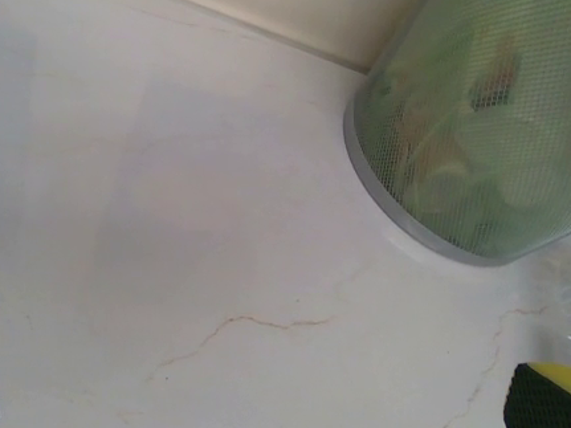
Estimate how far from the lens the point at [227, 282] is.
A. 33.8 centimeters B. 17.5 centimeters C. 65.5 centimeters D. 126.7 centimeters
A
Of the two, the point at [420, 66] and the point at [216, 53], which is closest to the camera?
A. the point at [420, 66] B. the point at [216, 53]
A
camera to the point at [264, 17] distance pls
A. 51.5 centimeters B. 182.9 centimeters C. 344.5 centimeters D. 97.1 centimeters
A
Measure the straight-line distance from the point at [349, 338] to the point at [264, 17].
A. 7.4 centimeters B. 32.7 centimeters C. 15.5 centimeters D. 68.8 centimeters
B
In this picture, how far from the camera is the point at [249, 176]?
A. 60.3 centimeters B. 25.8 centimeters C. 39.5 centimeters
C
the depth at the point at [349, 338]?
A. 35.8 centimeters B. 73.7 centimeters C. 151.6 centimeters
A
Depth estimate for the point at [395, 211], please.
A. 4.4 centimeters B. 20.2 centimeters C. 43.1 centimeters D. 9.5 centimeters
C
